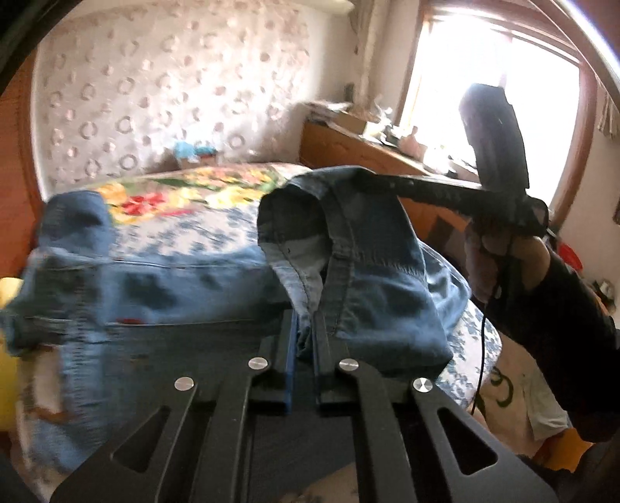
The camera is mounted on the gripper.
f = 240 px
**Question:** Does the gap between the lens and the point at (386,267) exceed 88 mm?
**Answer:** yes

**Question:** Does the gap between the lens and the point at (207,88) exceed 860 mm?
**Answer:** yes

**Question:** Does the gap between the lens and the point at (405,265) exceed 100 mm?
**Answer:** yes

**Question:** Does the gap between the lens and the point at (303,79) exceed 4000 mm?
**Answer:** no

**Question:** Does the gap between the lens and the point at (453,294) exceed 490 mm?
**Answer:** no

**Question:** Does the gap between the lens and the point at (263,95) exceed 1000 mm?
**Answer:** yes

